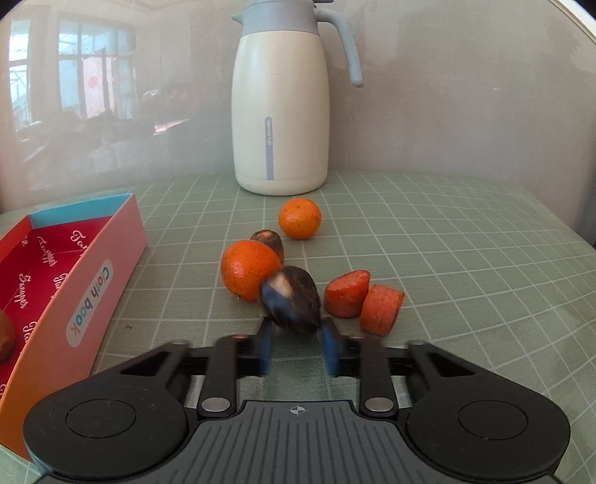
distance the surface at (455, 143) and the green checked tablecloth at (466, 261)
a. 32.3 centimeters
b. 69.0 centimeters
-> a
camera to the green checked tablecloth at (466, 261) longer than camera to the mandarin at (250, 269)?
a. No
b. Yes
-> b
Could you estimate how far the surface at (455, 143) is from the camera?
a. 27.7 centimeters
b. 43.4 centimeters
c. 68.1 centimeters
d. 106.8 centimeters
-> b
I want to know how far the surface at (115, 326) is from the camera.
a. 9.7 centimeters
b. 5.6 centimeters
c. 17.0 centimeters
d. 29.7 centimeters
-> c
